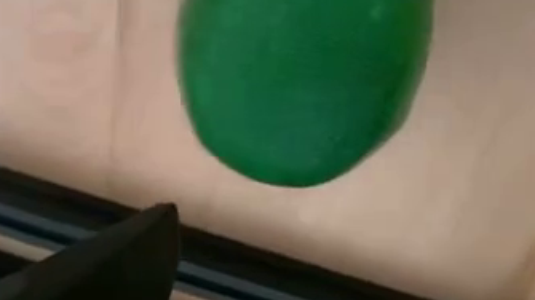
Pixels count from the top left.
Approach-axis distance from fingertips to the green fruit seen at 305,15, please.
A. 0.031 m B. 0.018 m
B.
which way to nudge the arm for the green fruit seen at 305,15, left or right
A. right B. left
B.
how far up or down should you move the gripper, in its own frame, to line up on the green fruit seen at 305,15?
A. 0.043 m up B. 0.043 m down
A.
